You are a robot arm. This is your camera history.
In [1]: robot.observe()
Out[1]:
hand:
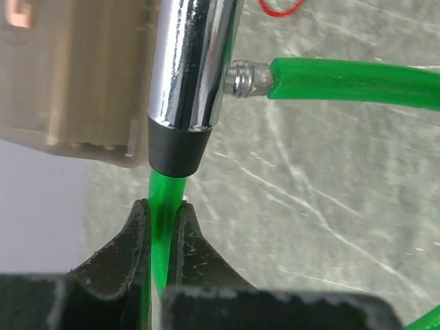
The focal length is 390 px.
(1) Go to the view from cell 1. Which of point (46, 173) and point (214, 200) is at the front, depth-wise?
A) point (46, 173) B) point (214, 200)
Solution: B
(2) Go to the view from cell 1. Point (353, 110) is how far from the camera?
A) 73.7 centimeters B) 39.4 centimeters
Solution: B
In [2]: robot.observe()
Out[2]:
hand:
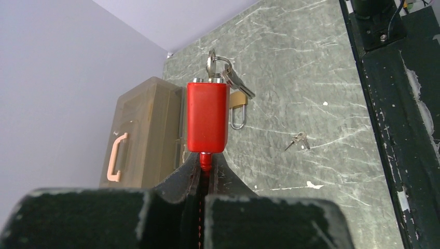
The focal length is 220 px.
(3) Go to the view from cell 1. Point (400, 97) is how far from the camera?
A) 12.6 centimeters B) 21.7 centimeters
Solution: A
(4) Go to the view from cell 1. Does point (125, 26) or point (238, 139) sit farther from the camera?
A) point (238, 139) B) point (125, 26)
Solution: A
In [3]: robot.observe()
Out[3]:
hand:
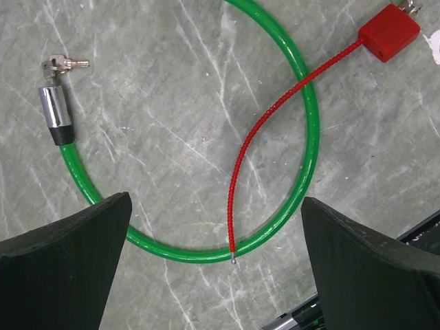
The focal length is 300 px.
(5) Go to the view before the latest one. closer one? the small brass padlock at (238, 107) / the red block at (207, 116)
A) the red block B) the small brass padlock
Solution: A
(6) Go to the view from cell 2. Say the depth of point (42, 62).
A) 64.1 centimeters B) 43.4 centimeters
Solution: A
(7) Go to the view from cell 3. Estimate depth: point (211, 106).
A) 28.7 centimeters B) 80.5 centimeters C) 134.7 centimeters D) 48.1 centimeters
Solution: A
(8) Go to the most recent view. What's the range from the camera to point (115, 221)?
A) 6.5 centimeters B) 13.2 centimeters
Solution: B
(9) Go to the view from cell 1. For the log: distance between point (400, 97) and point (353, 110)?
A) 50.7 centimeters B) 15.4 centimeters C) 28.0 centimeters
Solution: C
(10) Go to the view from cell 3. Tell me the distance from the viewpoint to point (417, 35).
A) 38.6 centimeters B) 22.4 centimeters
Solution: B
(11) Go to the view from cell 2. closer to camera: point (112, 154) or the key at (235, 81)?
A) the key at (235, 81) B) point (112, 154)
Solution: A
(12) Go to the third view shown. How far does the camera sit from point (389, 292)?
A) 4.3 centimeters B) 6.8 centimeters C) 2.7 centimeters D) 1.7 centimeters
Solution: B
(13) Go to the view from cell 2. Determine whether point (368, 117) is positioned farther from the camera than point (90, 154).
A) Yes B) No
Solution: B
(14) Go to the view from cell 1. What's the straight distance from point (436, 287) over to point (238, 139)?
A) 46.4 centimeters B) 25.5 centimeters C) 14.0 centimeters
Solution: B
